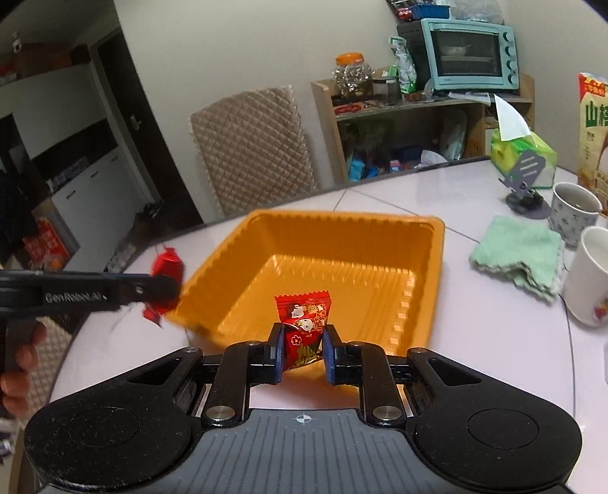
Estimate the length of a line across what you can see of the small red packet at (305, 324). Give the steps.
Real span ≈ 3.5 cm
Edges: (302, 294), (310, 363)
Span in the image = √((310 - 302)² + (363 - 294)²) = 69 px
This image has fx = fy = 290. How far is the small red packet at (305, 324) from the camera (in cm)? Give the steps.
Depth = focal length × real span / span in the image = 290 × 3.5 / 69 = 14.7 cm
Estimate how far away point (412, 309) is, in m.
0.29
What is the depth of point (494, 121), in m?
0.84
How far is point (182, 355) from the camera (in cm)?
8.5
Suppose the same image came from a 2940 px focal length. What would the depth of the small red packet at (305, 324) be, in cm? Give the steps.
Depth = focal length × real span / span in the image = 2940 × 3.5 / 69 = 149.1 cm
